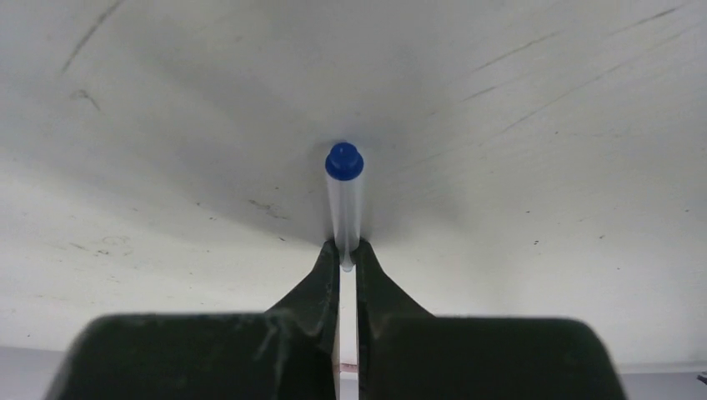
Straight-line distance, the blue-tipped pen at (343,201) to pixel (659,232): 12 cm.
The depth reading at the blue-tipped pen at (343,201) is 11 cm.
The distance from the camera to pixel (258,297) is 22 cm.
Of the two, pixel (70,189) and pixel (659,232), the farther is pixel (659,232).
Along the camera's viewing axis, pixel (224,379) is 3 cm out.
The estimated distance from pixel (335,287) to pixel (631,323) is 31 cm.
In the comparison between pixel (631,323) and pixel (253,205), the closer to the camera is pixel (253,205).
